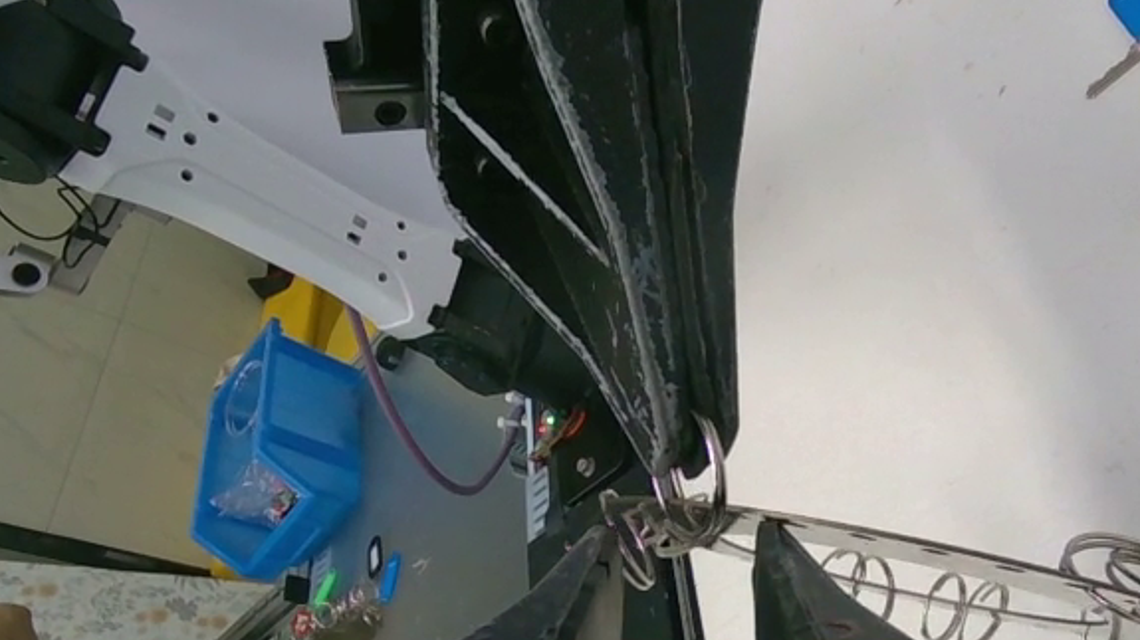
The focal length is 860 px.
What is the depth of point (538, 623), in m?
0.097
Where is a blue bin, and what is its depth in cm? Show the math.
Location: (288, 397)
Edges: (265, 578), (302, 345)
Size in pixels = sqrt((302 - 265)**2 + (578 - 345)**2) = 236 px
Real size ~ 25.5 cm
Distance = focal length * real size / size in pixels = 860 * 25.5 / 236 = 92.9 cm
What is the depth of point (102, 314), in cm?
277.8
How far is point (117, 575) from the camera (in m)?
2.341
